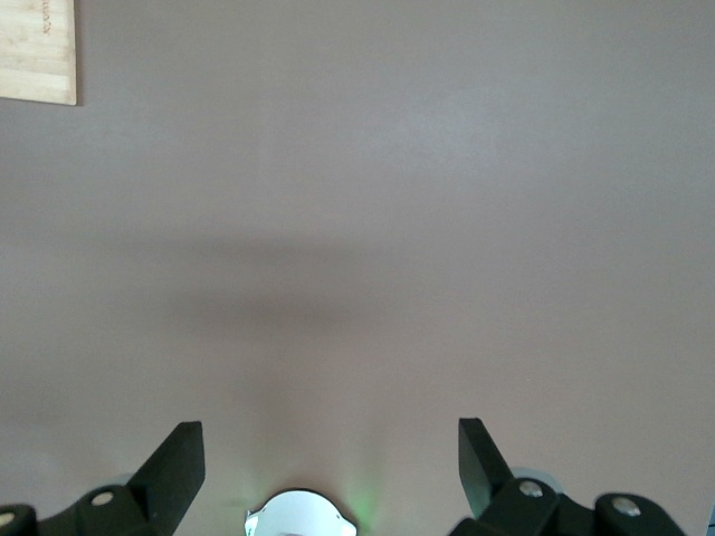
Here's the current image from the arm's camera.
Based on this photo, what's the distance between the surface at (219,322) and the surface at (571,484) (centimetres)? 62.4 cm.
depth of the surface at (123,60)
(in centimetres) 59.1 cm.
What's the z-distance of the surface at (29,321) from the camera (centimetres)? 67.7 cm.
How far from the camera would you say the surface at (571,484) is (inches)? 27.5 in.
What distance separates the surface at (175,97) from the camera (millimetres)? 599 mm.
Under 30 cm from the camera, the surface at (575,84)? No.
